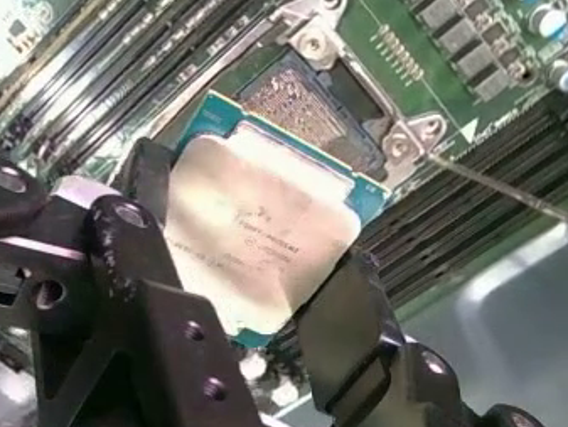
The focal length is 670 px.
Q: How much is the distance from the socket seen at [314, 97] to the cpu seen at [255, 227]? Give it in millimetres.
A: 91mm
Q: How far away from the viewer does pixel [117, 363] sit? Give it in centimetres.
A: 8.6cm
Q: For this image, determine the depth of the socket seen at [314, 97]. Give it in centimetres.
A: 22.4cm
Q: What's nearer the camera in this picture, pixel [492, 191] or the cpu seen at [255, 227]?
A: the cpu seen at [255, 227]
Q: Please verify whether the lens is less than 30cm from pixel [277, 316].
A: yep
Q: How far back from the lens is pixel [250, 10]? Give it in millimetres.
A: 211mm
